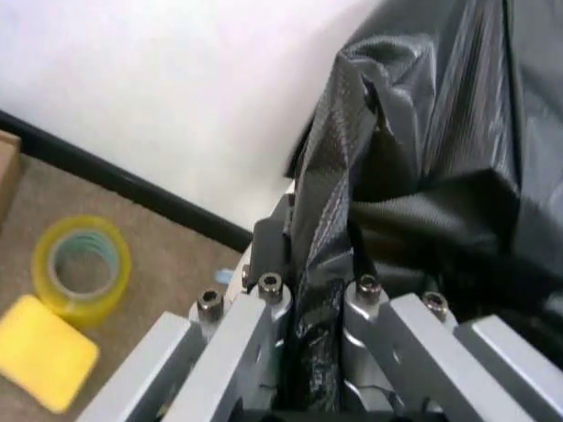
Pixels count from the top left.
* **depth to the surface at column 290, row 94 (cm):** 43
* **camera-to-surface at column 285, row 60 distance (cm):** 40
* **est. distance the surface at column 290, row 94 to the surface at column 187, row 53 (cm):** 14
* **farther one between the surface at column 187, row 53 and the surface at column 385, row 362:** surface at column 187, row 53
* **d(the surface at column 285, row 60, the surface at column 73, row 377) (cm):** 42
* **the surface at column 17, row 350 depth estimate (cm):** 36
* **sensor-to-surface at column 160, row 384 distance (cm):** 7
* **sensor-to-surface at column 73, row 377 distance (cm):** 38
